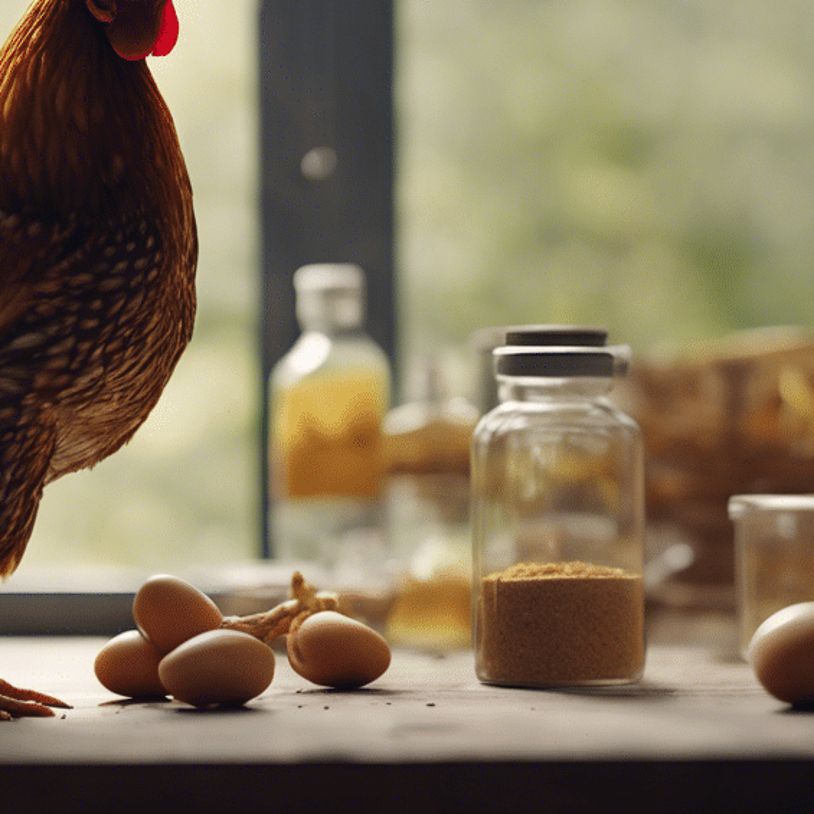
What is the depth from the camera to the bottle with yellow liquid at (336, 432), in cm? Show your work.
Edges: (328, 263), (328, 566)
True size across the view: about 31.2 cm
Size in the image = 566 - 263 = 303 px
Focal length: about 1280 px
Distance from the camera = focal length * true size / size in the image = 1280 * 31.2 / 303 = 131.8 cm
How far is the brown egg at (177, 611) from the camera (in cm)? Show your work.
Edges: (138, 629), (205, 594)
True size across the view: about 5.3 cm
Size in the image = sqrt((205 - 138)^2 + (629 - 594)^2) = 76 px
Distance from the camera = focal length * true size / size in the image = 1280 * 5.3 / 76 = 89.3 cm
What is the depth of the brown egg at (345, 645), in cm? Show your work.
Edges: (287, 651), (391, 651)
True size across the view: about 7.5 cm
Size in the image = 391 - 287 = 104 px
Distance from the camera = focal length * true size / size in the image = 1280 * 7.5 / 104 = 92.3 cm
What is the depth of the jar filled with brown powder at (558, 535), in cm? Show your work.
Edges: (558, 346), (558, 686)
True size across the view: about 27.0 cm
Size in the image = 686 - 346 = 340 px
Distance from the camera = focal length * true size / size in the image = 1280 * 27.0 / 340 = 101.6 cm
